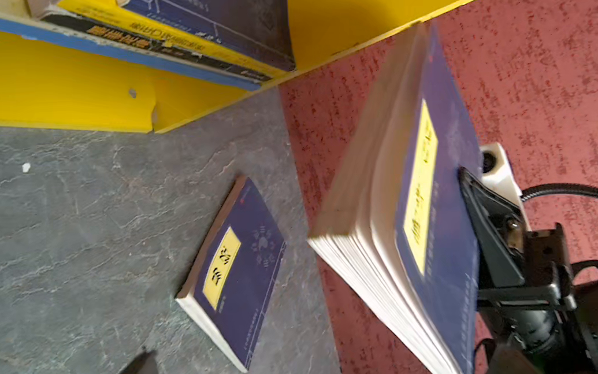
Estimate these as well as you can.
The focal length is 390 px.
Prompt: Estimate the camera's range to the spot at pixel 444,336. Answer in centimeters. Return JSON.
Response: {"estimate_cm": 19.0}

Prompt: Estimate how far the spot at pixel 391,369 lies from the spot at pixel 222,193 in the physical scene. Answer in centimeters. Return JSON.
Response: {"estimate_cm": 45.6}

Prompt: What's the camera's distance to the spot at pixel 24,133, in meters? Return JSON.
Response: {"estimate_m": 0.324}

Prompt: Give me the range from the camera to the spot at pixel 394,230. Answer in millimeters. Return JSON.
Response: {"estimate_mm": 164}

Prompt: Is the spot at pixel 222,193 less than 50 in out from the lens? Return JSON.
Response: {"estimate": true}

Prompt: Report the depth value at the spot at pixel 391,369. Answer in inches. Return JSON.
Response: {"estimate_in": 28.8}

